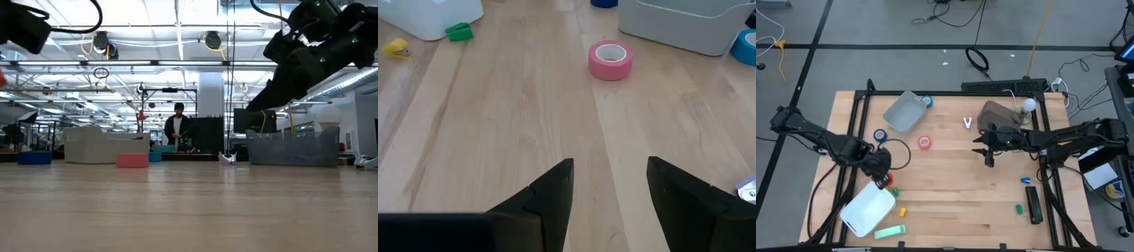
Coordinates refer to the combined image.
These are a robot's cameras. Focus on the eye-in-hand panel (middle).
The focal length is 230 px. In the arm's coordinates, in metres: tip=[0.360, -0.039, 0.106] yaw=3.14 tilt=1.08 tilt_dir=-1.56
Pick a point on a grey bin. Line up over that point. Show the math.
Grey bin: pixel (692, 20)
Going straight down, the gripper lands at: (603, 234)
Error right in the picture ≈ 0.134 m
Error up in the picture ≈ 0.263 m
Picture right, in the arm's axes = (cos(yaw), sin(yaw)) = (cos(3.14), sin(3.14)) = (-1.000, 0.002)
Picture up, in the arm's axes = (-sin(yaw), cos(yaw)) = (-0.002, -1.000)
Move = error right · picture right + error up · picture up = 0.134 · (-1.000, 0.002) + 0.263 · (-0.002, -1.000) = (-0.135, -0.263) m
Target = tip + move = (0.360, -0.039) + (-0.135, -0.263) = (0.225, -0.302) m
Distance to move = √((-0.135)² + (-0.263)²) = 0.296 m
Lined up to begin with (within 0.02 m)? 0.296 ≥ 0.02, so no
